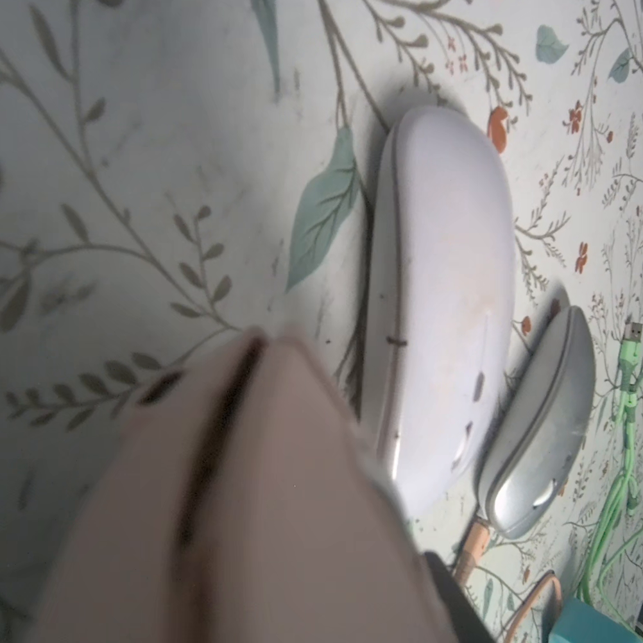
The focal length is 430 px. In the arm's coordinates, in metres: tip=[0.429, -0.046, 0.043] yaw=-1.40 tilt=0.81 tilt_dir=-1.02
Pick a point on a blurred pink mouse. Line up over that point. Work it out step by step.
Blurred pink mouse: at (244, 547)
Going straight down, the gripper lands at: (267, 527)
Offset right in the picture: about -0.026 m
Offset up in the picture: about 0.025 m (measured in the arm's xy plane; from this camera angle, the point appears below the landing spot)
Picture right, in the arm's axes = (cos(yaw), sin(yaw)) = (cos(-1.40), sin(-1.40)) = (0.170, -0.985)
Picture up, in the arm's axes = (-sin(yaw), cos(yaw)) = (0.985, 0.170)
Move = offset right * picture right + offset up * picture up = -0.026 * (0.170, -0.985) + 0.025 * (0.985, 0.170) = (0.020, 0.030) m
New position = tip + move = (0.429, -0.046) + (0.020, 0.030) = (0.449, -0.016) m
Length of the move = sqrt(0.020^2 + 0.030^2) = 0.036 m
Lined up before the move (within 0.02 m)? 0.036 >= 0.02, so no
